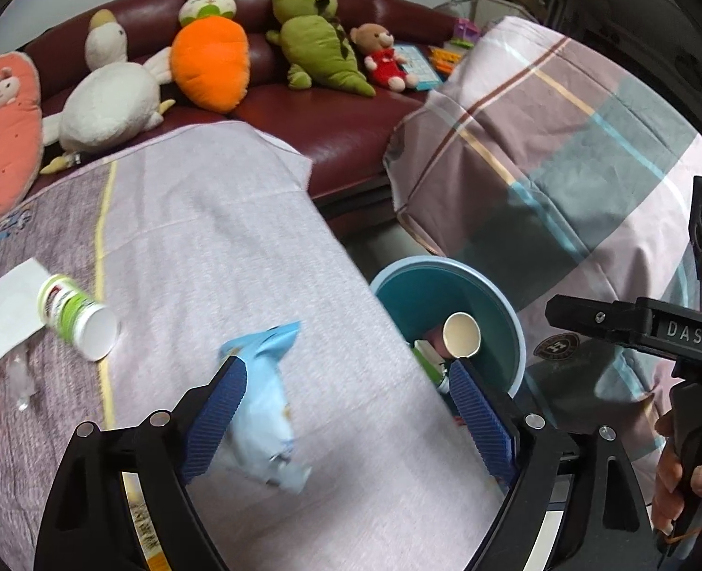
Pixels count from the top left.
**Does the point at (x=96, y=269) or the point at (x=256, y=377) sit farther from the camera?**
The point at (x=96, y=269).

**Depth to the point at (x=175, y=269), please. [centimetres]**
~24.0 centimetres.

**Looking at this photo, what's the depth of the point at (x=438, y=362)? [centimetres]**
~43.0 centimetres.

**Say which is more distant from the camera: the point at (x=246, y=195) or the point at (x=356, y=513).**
The point at (x=246, y=195).

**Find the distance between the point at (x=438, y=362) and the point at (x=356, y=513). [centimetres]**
~30.7 centimetres.

